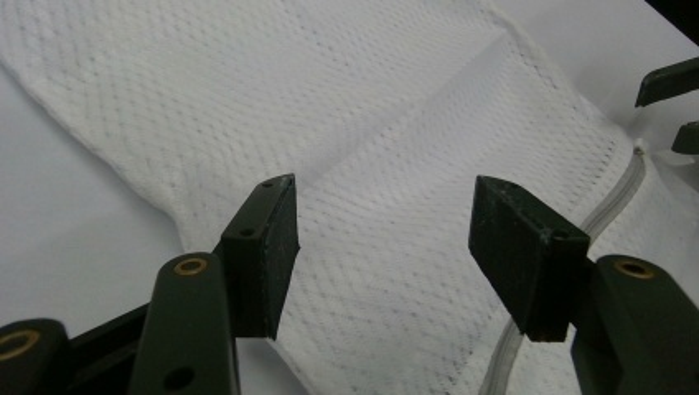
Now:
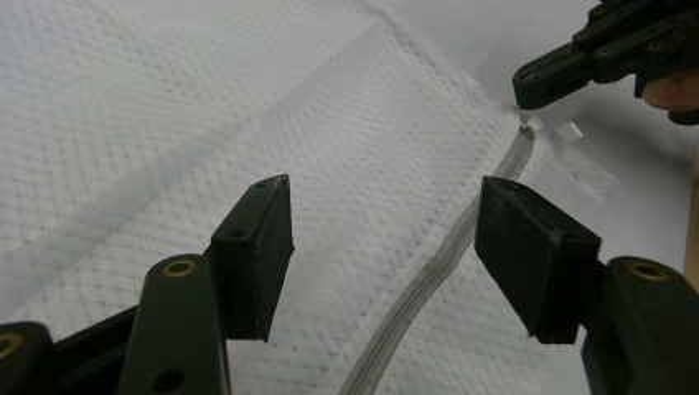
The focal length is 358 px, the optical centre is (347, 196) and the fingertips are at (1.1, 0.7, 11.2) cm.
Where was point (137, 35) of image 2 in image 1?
[313, 16]
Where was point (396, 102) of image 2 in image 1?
[521, 109]
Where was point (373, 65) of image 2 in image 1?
[499, 72]
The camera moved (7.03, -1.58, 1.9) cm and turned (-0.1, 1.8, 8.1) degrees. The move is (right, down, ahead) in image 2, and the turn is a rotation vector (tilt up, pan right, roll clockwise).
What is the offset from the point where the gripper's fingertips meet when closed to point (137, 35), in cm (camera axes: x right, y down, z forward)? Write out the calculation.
Same point in image 1: (313, 16)
Lens distortion: small
With the camera's turn undone = (313, 16) rotated by (0.1, -1.8, -8.1) degrees = (276, 22)
Shift in x = 276 − 137 = 139 px
Pixels from centre = 276 − 347 = -71 px
Depth = (focal length × move right − pixels from centre × move ahead) / shift = (358 × 7.03 − (-71) × 1.9) / 139 = (2516.74 − (-134.9)) / 139 = 2651.64 / 139 = 19.1 cm
Right of the camera = (x − centre x) × depth / focal length = (137 − 347) × 19.1 / 358 = -11.2 cm
Down from the camera = (y − centre y) × depth / focal length = (35 − 196) × 19.1 / 358 = -8.6 cm
From the fingertips = (right, down, depth) − fingertips = (-11.2, -8.6, 19.1) − (1.1, 0.7, 11.2) = (-12.3, -9.3, 7.9) cm
Would the fingertips close on that exact spot? no
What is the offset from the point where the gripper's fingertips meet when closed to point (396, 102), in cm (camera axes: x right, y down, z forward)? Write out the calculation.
Same point in image 1: (521, 109)
Lens distortion: small
With the camera's turn undone = (521, 109) rotated by (0.1, -1.8, -8.1) degrees = (494, 87)
Shift in x = 494 − 396 = 98 px
Pixels from centre = 494 − 347 = 147 px
Depth = (focal length × move right − pixels from centre × move ahead) / shift = (358 × 7.03 − 147 × 1.9) / 98 = (2516.74 − 279.3) / 98 = 2237.44 / 98 = 22.8 cm
Right of the camera = (x − centre x) × depth / focal length = (396 − 347) × 22.8 / 358 = 3.1 cm
Down from the camera = (y − centre y) × depth / focal length = (102 − 196) × 22.8 / 358 = -6.0 cm
From the fingertips = (right, down, depth) − fingertips = (3.1, -6.0, 22.8) − (1.1, 0.7, 11.2) = (2.0, -6.7, 11.6) cm
Would the fingertips close on that exact spot? no
